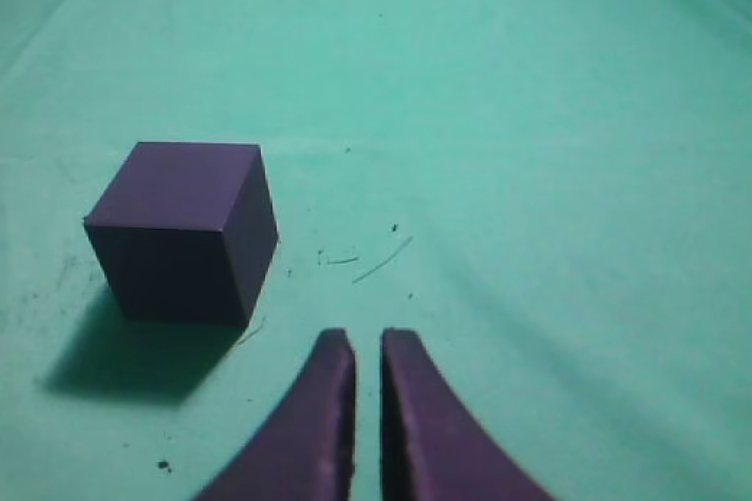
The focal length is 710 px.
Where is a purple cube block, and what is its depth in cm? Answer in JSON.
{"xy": [181, 228], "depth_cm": 25.6}
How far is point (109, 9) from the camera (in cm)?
55.0
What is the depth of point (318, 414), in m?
0.09
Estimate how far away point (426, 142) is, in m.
0.38
